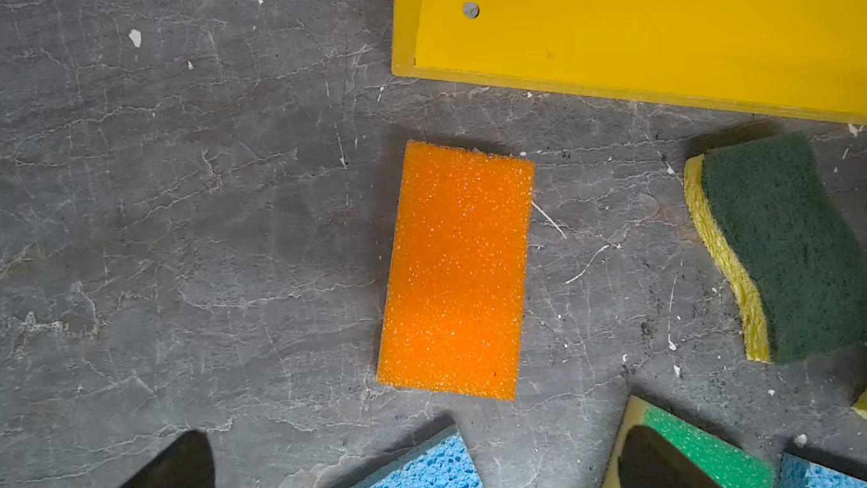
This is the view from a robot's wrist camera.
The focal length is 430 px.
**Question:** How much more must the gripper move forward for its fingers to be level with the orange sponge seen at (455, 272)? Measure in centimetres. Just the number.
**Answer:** 11.8

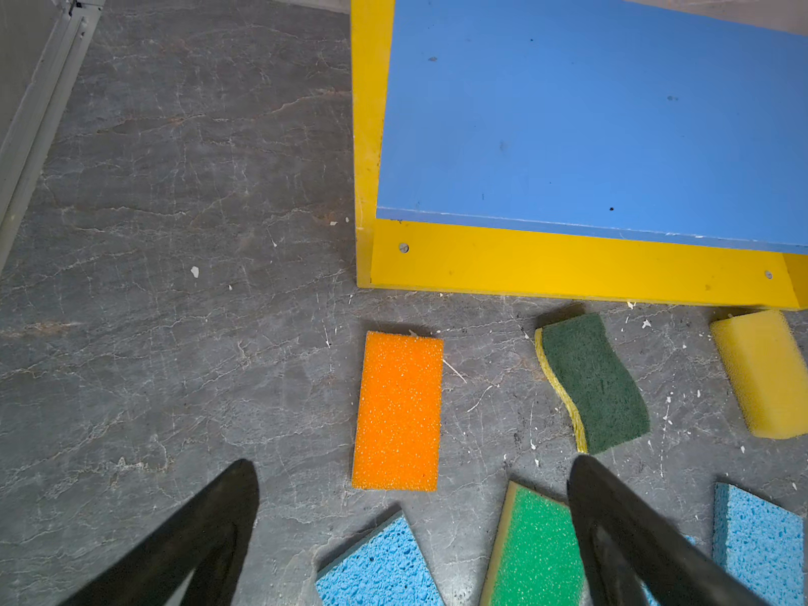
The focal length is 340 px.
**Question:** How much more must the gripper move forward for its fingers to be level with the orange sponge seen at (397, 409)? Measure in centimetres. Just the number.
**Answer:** 14.7

